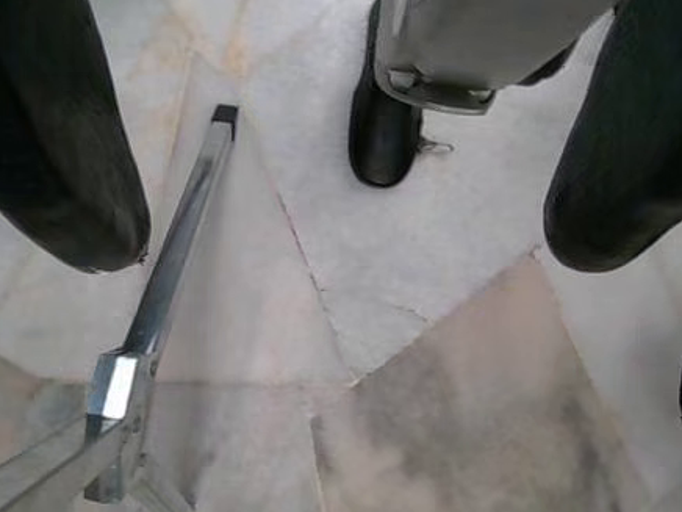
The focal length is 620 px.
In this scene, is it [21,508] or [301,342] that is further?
[301,342]

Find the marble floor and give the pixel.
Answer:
(463, 479)

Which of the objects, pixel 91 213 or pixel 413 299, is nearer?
pixel 91 213

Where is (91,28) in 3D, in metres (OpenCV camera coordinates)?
(-0.031, -0.028, 0.080)

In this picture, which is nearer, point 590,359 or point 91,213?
point 91,213

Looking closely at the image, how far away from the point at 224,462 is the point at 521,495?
0.310 m

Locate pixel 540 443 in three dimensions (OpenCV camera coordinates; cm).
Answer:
(20.7, 19.5, 64.0)

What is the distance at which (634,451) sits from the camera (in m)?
0.645

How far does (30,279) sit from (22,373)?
9.4cm

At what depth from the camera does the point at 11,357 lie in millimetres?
612

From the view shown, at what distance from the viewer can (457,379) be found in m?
0.635

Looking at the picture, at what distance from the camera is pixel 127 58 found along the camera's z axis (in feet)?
2.017

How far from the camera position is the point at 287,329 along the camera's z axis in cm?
62.6

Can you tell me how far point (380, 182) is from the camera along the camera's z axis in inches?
24.43

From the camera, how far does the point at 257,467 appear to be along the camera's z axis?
2.043 ft

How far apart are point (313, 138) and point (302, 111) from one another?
28 mm

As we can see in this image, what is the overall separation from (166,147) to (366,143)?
195 mm

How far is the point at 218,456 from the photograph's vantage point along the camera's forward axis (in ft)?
2.034
